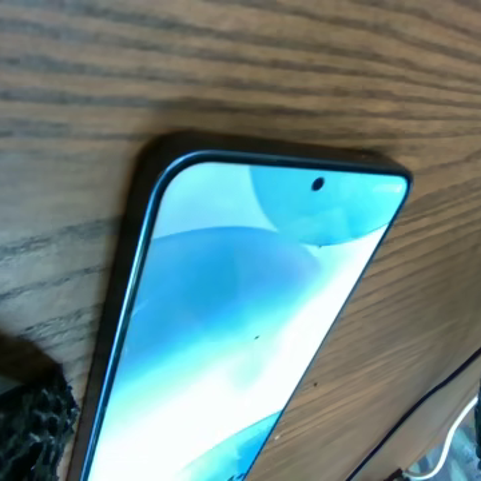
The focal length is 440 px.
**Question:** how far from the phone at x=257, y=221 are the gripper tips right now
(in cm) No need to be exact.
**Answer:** 4 centimetres.

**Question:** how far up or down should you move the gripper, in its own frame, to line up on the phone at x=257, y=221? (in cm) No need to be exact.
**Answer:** 4 centimetres up.

